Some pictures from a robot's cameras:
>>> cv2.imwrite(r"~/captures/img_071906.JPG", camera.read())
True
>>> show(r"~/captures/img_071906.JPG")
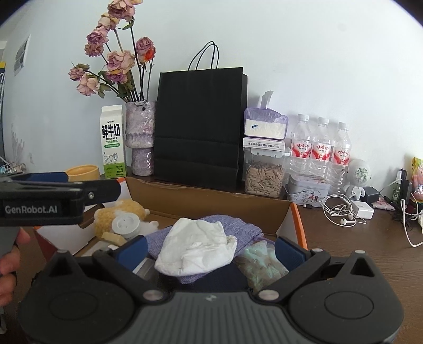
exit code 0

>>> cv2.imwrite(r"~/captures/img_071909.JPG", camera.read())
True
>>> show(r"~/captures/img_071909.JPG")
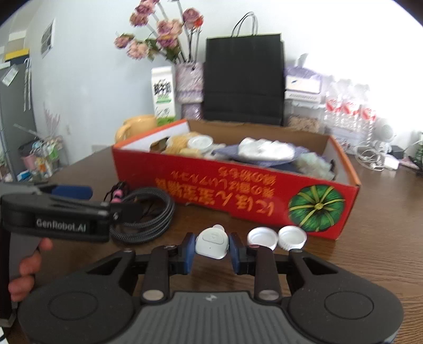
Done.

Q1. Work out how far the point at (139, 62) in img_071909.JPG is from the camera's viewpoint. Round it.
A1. 29 inches

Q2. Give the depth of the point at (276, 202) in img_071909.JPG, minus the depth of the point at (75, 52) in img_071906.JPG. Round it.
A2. -18 inches

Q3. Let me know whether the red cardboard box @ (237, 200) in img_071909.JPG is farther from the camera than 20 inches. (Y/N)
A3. N

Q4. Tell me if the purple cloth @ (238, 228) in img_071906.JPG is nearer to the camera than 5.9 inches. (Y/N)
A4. N

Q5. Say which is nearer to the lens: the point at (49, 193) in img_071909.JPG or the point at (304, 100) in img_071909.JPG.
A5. the point at (49, 193) in img_071909.JPG

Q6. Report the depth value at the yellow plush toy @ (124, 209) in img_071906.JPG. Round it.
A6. 11 inches

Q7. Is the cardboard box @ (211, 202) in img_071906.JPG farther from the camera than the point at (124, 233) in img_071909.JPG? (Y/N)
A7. Y

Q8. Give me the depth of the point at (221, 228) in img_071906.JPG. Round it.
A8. 10 inches

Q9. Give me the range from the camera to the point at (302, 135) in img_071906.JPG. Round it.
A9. 20 inches

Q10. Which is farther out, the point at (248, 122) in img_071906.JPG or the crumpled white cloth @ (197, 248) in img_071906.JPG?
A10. the point at (248, 122) in img_071906.JPG

